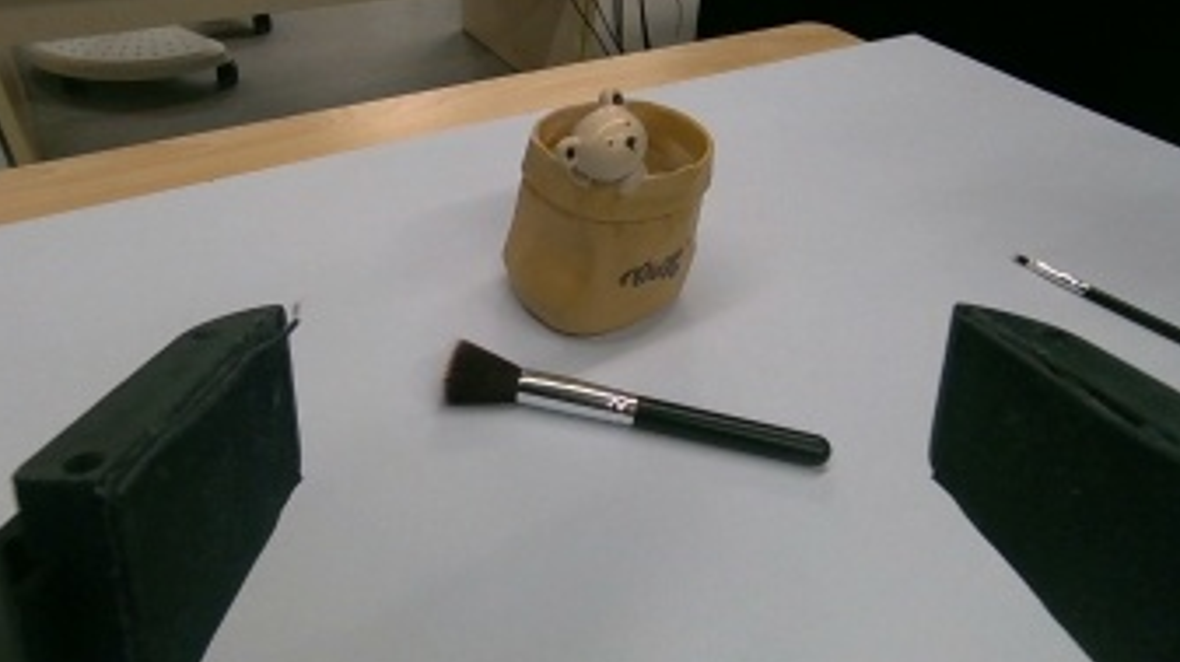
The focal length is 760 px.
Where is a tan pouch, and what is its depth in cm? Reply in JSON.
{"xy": [600, 243], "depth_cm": 29.9}
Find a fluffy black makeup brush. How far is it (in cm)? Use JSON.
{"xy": [488, 376], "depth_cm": 29.1}
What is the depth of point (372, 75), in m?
1.950
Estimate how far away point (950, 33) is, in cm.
130.2
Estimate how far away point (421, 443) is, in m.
0.280
